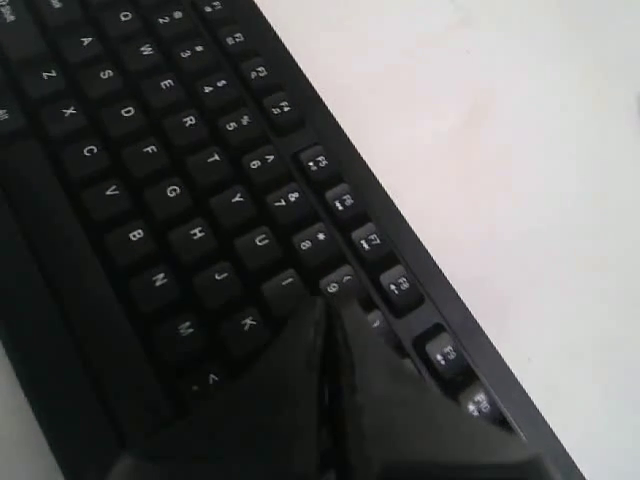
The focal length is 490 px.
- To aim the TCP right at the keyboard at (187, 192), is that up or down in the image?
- Up.
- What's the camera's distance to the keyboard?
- ~18.7 centimeters.
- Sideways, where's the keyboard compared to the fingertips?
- Left: 5.0 centimeters.
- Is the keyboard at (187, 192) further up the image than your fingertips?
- Yes.
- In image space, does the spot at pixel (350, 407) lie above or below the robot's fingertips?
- Below.
